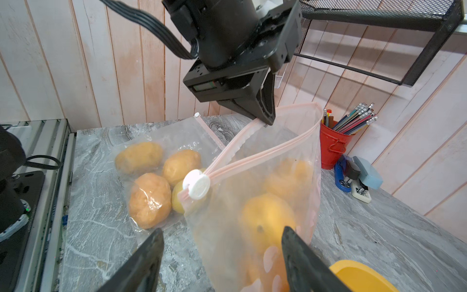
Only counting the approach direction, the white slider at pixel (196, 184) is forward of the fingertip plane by 1.8 centimeters.
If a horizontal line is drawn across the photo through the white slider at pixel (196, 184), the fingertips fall below it.
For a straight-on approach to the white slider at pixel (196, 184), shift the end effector 1.8 centimeters left and 2.1 centimeters up.
